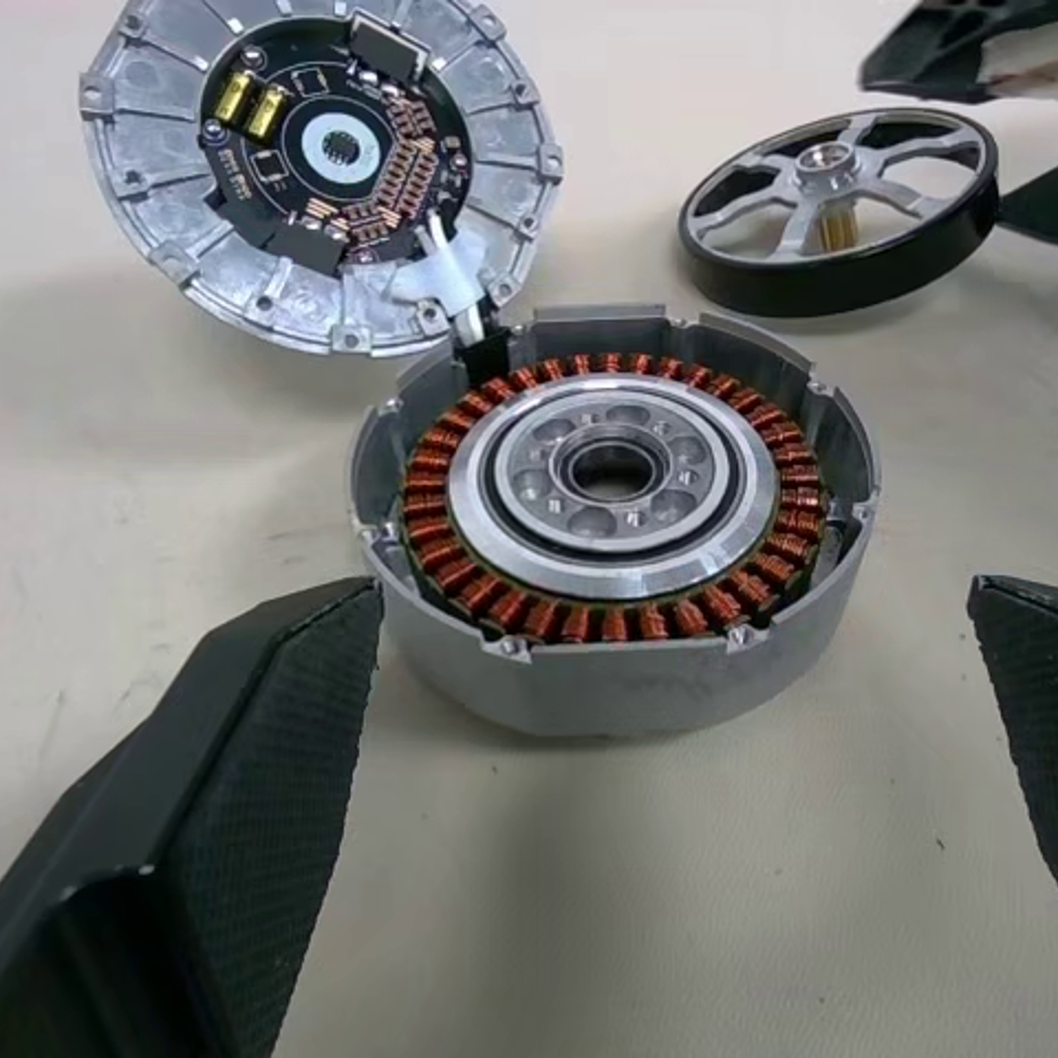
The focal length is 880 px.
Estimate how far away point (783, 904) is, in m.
0.121
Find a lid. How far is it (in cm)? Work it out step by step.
Pixel: (333, 166)
Edges: (98, 178), (560, 178)
Size in the image = 560 - 98 = 462 px
Real size: about 8.7 cm
Depth = focal length * real size / size in the image = 880 * 8.7 / 462 = 16.6 cm
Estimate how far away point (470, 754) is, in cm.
14.0
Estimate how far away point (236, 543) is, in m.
0.170
